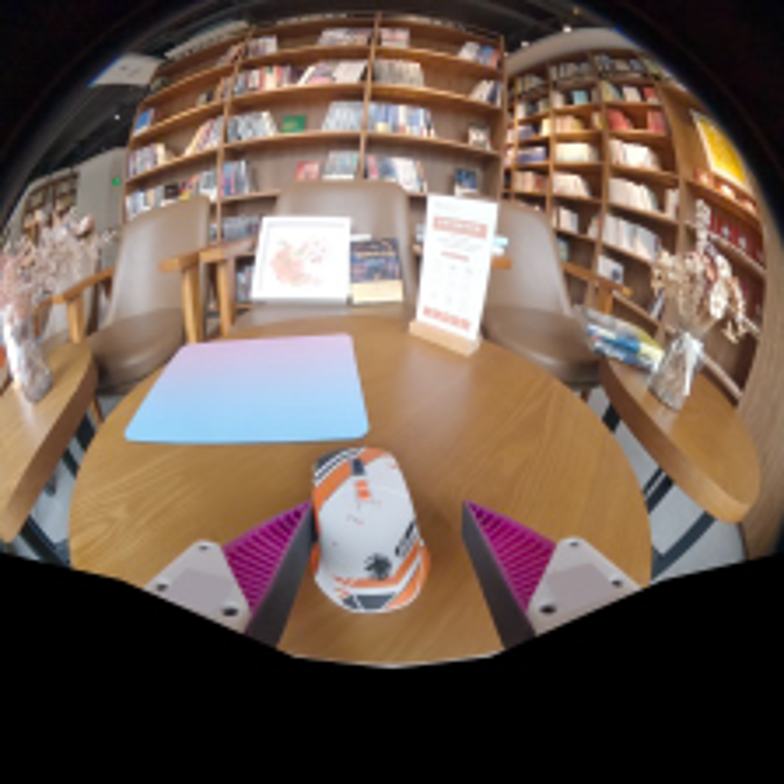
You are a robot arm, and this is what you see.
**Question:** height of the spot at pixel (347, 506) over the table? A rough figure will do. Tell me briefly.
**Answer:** Its height is 6 cm.

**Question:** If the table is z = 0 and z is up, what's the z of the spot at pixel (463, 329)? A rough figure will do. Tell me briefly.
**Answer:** It's 3 cm up.

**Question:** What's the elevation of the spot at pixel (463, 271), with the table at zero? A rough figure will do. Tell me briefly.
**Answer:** Its height is 11 cm.

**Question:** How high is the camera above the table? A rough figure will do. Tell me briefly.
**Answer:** It's 19 cm up.

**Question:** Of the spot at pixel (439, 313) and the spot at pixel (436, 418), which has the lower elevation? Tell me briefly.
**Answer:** It's the spot at pixel (436, 418).

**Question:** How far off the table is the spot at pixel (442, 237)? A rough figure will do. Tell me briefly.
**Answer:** Its height is 15 cm.

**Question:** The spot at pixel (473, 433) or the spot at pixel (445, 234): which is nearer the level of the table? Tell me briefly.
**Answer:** It's the spot at pixel (473, 433).

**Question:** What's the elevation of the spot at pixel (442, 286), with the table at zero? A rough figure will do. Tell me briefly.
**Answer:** Its height is 8 cm.

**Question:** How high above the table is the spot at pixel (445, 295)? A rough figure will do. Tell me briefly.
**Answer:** Its height is 7 cm.

